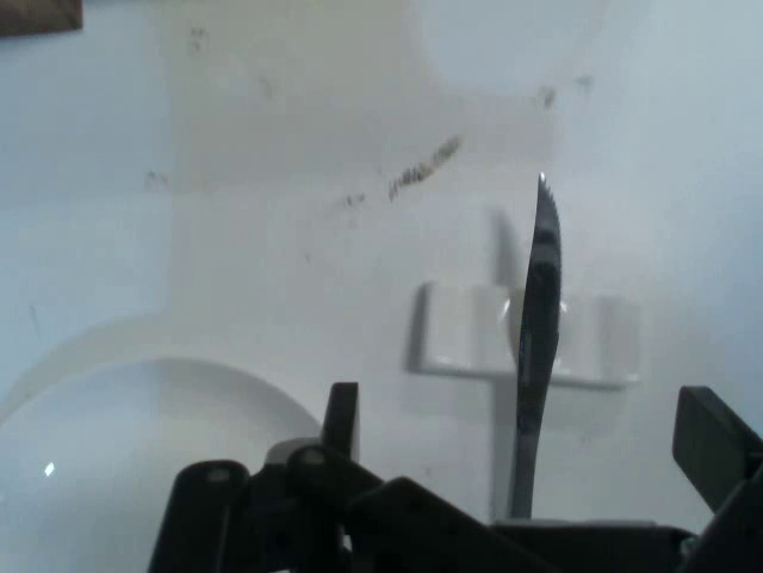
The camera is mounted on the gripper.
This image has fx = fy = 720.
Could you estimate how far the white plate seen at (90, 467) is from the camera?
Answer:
0.323 meters
